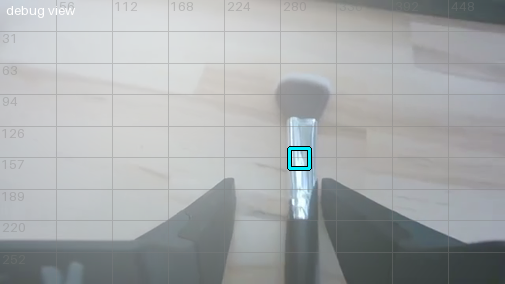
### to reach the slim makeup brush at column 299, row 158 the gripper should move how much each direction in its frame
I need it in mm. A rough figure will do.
6 millimetres right / 17 millimetres up / 9 millimetres back

